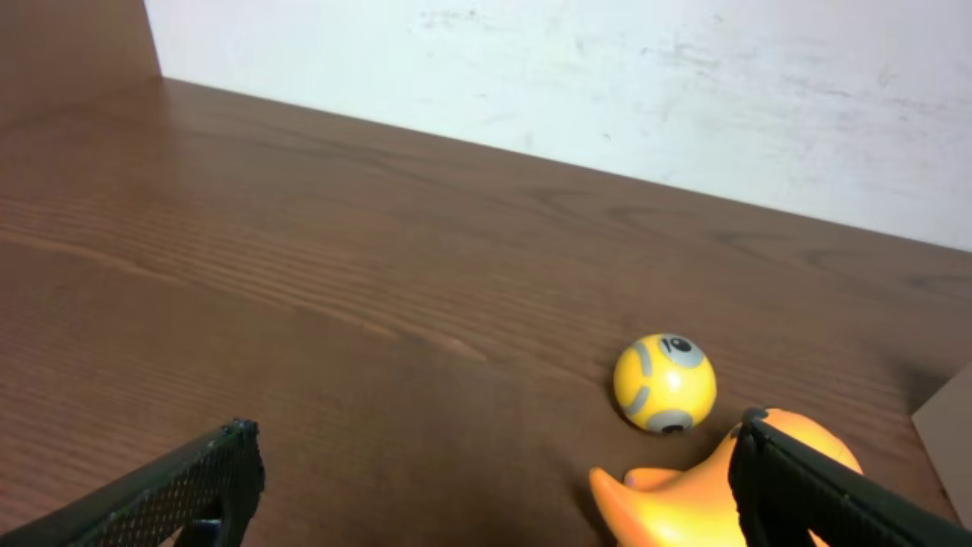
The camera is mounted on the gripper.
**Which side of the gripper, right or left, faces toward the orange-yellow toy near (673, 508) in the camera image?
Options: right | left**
right

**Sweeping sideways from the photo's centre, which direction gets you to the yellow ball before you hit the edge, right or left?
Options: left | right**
right

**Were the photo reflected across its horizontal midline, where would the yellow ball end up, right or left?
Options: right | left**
right

